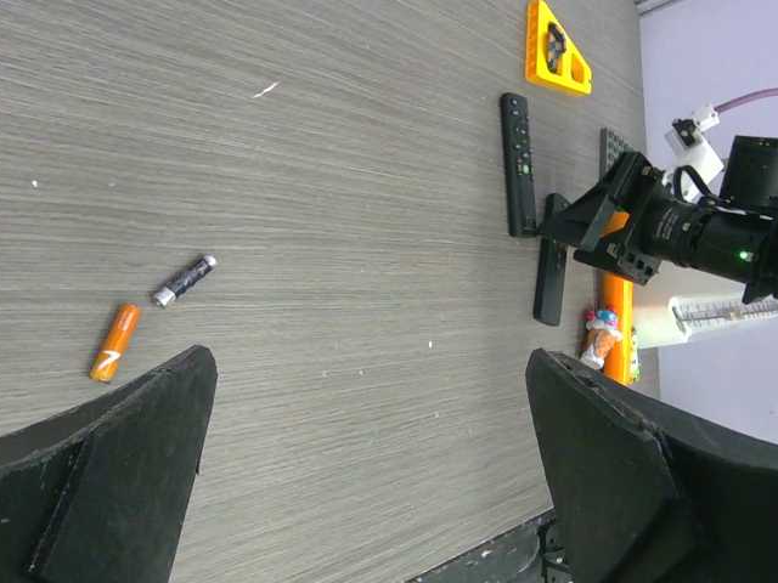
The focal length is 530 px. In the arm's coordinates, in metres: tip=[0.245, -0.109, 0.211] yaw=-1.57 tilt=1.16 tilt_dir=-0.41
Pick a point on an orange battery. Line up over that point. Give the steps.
Orange battery: pixel (127, 316)
Where the gripper would land: (142, 358)
Error right in the picture: about -0.013 m
Error up in the picture: about 0.023 m
Picture right, in the arm's axes = (cos(yaw), sin(yaw)) = (cos(-1.57), sin(-1.57)) = (0.001, -1.000)
Picture up, in the arm's axes = (-sin(yaw), cos(yaw)) = (1.000, 0.001)
Move = error right * picture right + error up * picture up = -0.013 * (0.001, -1.000) + 0.023 * (1.000, 0.001) = (0.023, 0.013) m
Target = tip + move = (0.245, -0.109) + (0.023, 0.013) = (0.268, -0.096) m
Length of the move = sqrt(0.023^2 + 0.013^2) = 0.026 m
Lined up to begin with (within 0.02 m)? 0.026 >= 0.02, so no
